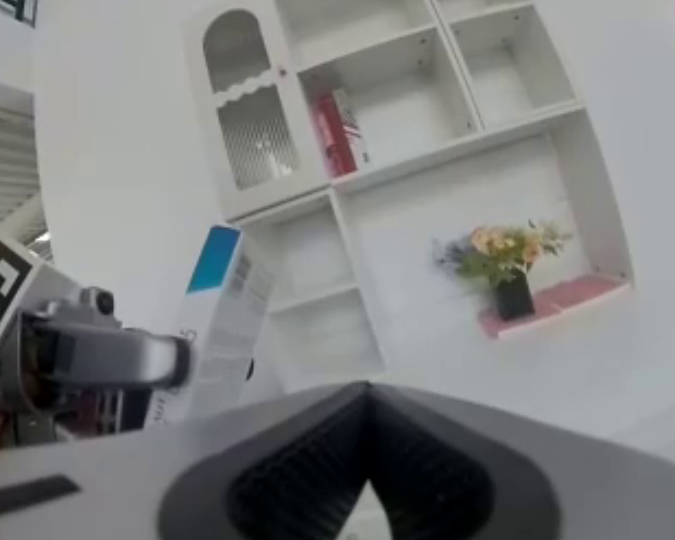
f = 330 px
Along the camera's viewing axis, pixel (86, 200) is 50.4 inches out.
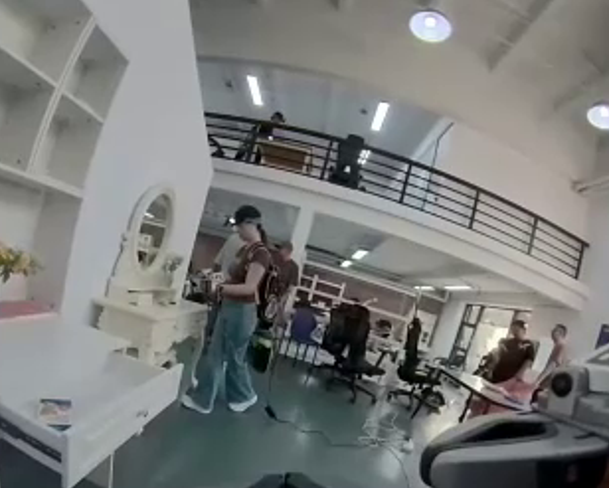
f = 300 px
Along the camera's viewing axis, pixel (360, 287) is 228.6 inches out.
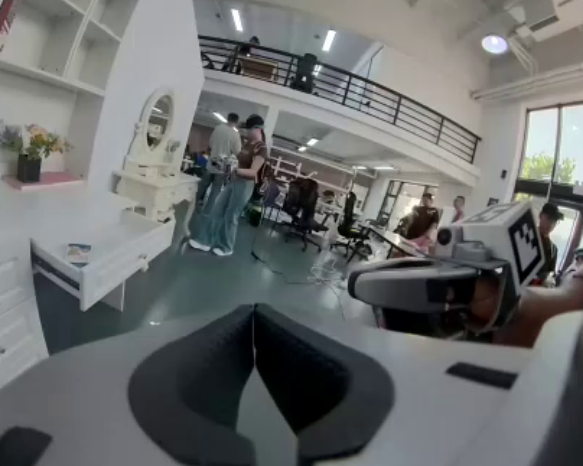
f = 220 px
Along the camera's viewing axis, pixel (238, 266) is 95.7 inches out.
